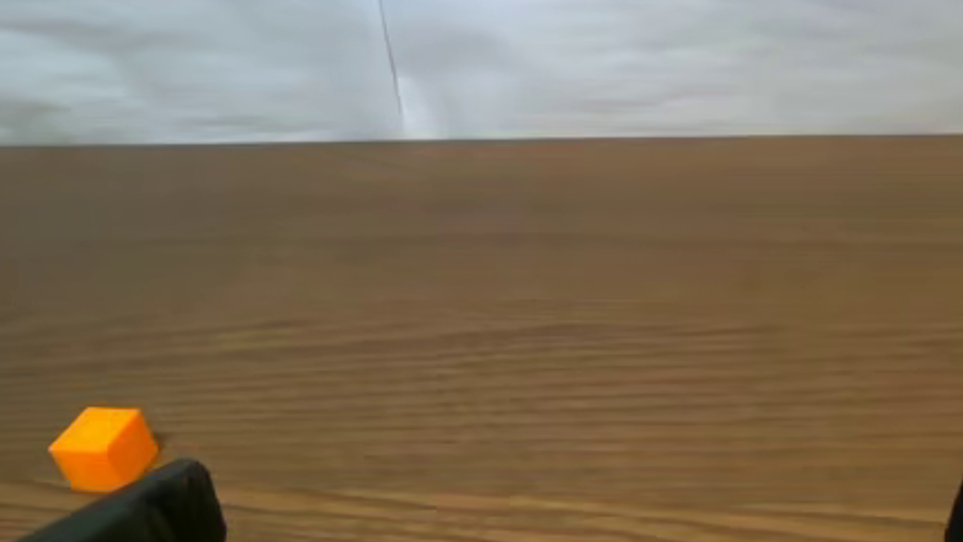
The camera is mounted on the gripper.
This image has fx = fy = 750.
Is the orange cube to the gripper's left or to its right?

left

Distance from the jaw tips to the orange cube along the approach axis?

17 centimetres

